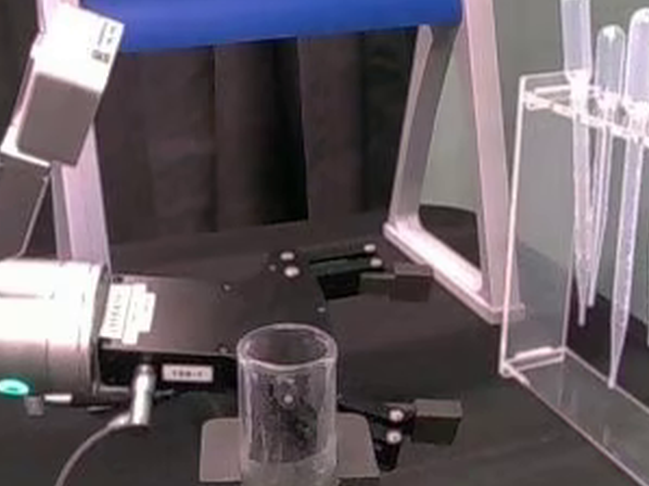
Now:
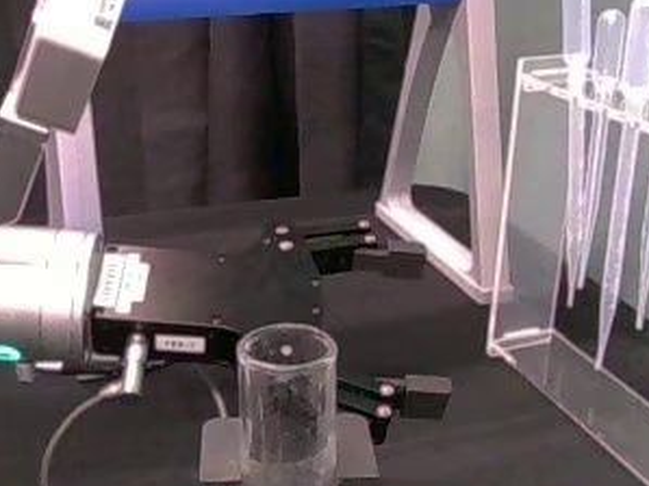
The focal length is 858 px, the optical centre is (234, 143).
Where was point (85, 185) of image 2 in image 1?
[91, 214]
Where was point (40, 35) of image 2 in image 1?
[38, 70]
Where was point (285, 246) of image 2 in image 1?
[291, 272]
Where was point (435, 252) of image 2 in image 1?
[444, 273]
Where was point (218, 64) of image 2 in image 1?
[223, 89]
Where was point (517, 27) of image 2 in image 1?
[521, 43]
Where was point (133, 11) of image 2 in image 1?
[134, 42]
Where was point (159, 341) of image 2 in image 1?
[167, 371]
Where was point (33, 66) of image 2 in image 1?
[32, 100]
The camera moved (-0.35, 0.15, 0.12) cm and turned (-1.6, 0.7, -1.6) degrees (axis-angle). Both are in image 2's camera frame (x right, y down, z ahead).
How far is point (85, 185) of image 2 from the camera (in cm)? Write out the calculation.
Same point in image 1: (91, 214)
Lens distortion: small
Corrected for the turn = (91, 214) rotated by (1.6, -0.7, 1.6) degrees = (79, 186)
Parallax in x = 79 − 85 = -6 px, too small to triangulate
Depth by eye ≈ 52.4 cm
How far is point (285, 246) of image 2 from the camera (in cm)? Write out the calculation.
Same point in image 1: (291, 272)
Lens distortion: small
Corrected for the turn = (291, 272) rotated by (1.6, -0.7, 1.6) degrees = (277, 249)
Parallax in x = 277 − 285 = -8 px, too small to triangulate
Depth by eye ≈ 39.5 cm
